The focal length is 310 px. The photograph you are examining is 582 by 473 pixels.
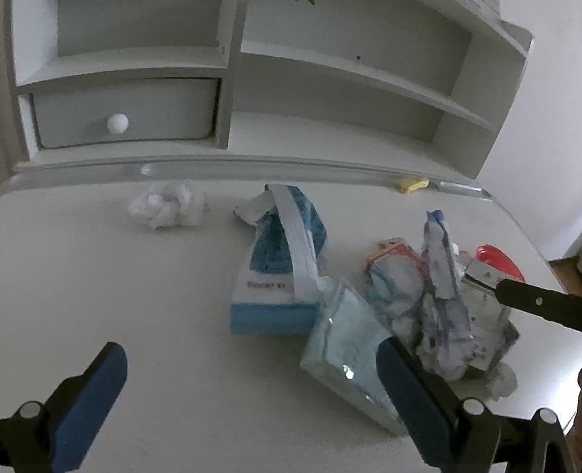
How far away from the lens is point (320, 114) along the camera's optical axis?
513 millimetres

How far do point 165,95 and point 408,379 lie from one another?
1.134ft

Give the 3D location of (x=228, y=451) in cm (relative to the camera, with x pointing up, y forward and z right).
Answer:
(-11.6, 13.4, -3.1)

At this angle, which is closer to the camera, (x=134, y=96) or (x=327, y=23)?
(x=134, y=96)

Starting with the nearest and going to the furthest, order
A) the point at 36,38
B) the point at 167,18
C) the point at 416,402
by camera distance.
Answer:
the point at 416,402 < the point at 36,38 < the point at 167,18

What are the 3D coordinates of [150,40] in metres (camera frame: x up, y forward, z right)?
(0.287, 0.344, -0.188)

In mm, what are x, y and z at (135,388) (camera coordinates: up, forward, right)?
(-87, 144, -87)

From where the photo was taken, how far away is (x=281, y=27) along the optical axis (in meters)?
0.390

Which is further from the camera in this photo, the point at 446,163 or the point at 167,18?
the point at 446,163

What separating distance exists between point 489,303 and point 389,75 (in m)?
0.380

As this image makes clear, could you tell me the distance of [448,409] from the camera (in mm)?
64

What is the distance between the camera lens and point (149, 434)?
128mm

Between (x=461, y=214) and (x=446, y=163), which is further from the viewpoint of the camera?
(x=446, y=163)

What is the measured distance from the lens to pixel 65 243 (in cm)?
20.1

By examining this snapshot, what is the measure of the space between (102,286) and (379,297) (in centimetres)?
19.4

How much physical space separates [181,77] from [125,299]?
0.244 metres

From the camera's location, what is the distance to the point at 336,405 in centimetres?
17.0

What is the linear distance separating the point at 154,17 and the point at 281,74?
21.7 cm

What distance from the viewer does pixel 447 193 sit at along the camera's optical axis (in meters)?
0.435

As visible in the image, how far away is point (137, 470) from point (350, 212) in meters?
0.293

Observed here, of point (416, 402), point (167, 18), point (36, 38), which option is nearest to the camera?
point (416, 402)

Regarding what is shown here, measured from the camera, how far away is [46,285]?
17.0cm

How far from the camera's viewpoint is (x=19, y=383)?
0.115m
